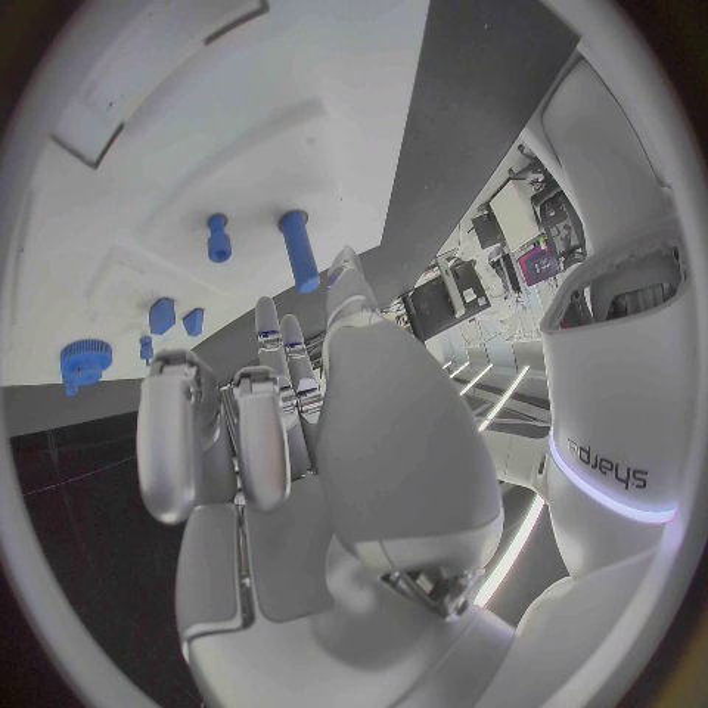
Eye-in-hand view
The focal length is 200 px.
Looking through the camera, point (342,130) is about 3.2 in away.
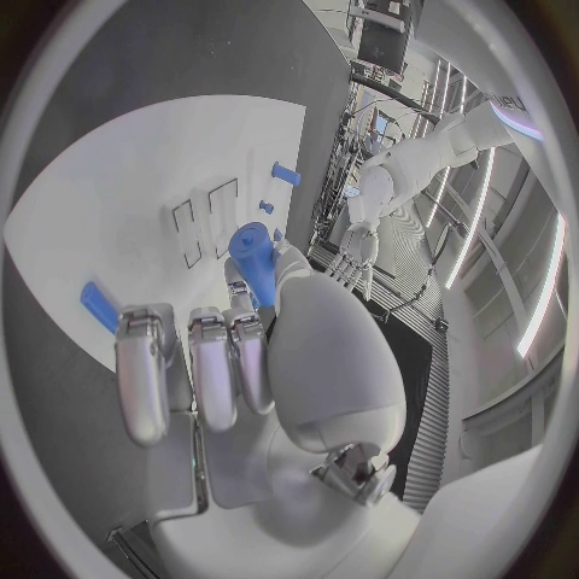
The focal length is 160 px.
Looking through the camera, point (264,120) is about 6.4 in away.
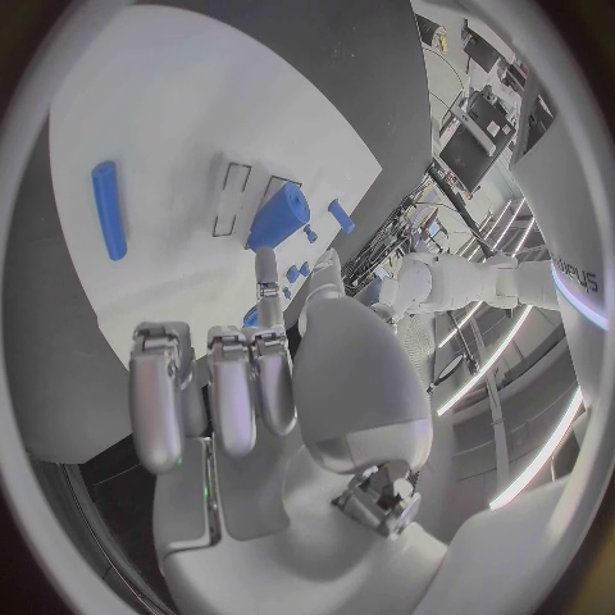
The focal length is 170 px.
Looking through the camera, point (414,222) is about 29.6 in away.
